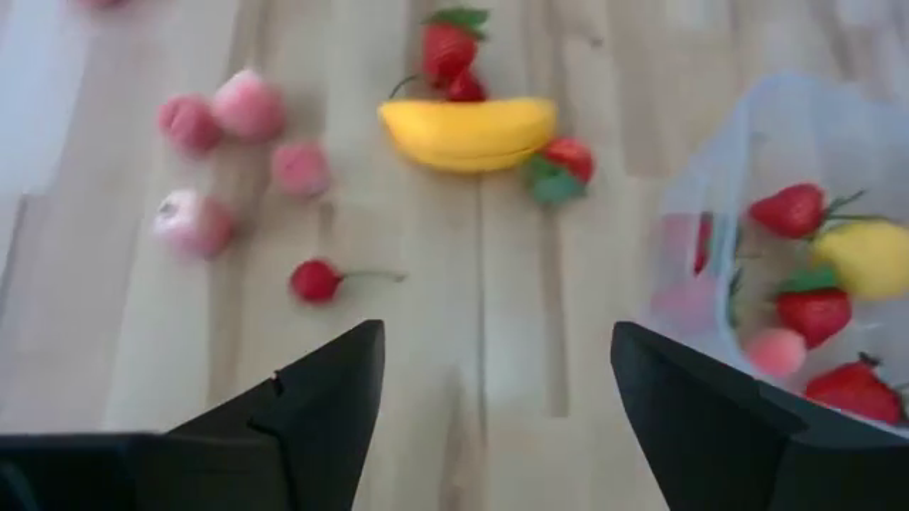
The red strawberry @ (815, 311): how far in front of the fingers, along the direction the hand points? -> 11.4 centimeters.
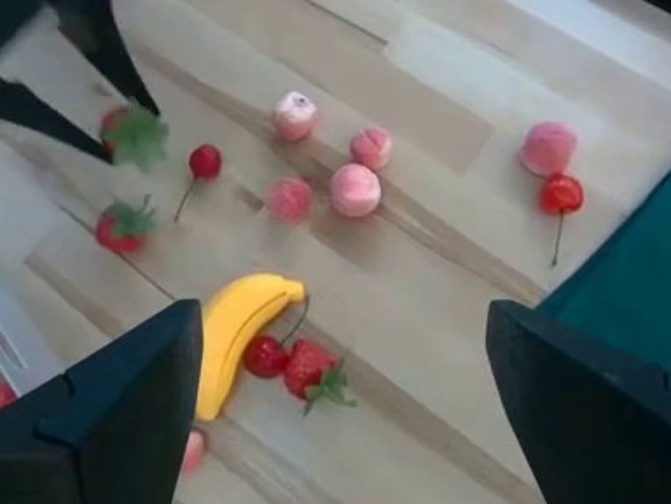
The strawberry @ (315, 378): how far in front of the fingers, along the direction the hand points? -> 17.5 centimeters.
